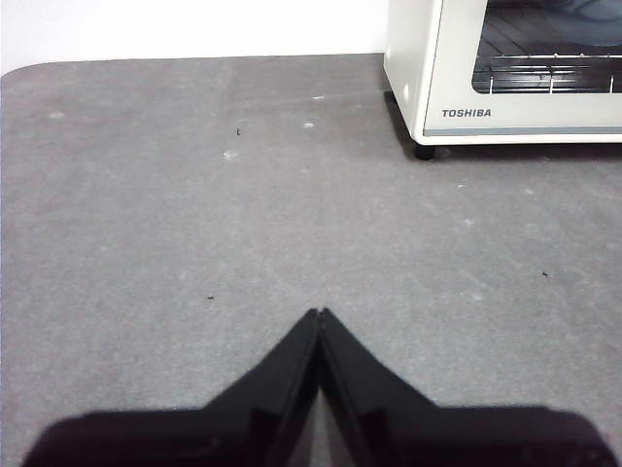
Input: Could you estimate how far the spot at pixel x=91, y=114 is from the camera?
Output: 19.7in
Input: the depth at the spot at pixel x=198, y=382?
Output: 9.0in
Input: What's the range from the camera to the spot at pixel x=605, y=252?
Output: 12.1in
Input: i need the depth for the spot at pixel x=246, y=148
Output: 17.1in
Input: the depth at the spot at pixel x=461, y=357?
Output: 9.4in
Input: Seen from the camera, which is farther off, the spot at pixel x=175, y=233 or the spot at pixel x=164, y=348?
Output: the spot at pixel x=175, y=233
